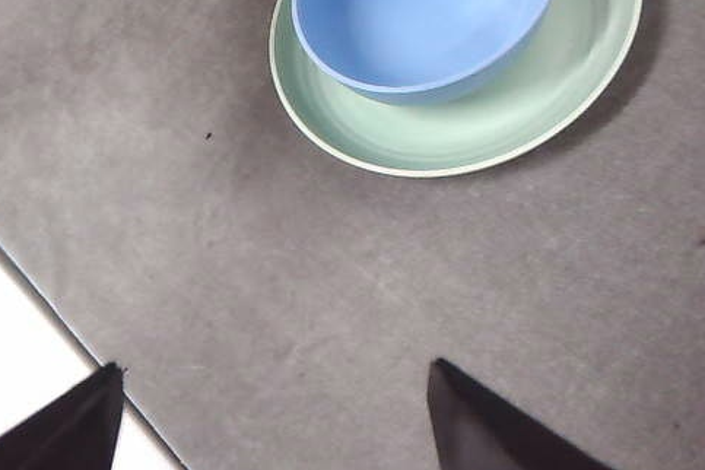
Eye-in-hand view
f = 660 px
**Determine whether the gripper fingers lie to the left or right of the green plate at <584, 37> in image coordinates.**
left

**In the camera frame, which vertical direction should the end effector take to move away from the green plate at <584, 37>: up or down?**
down

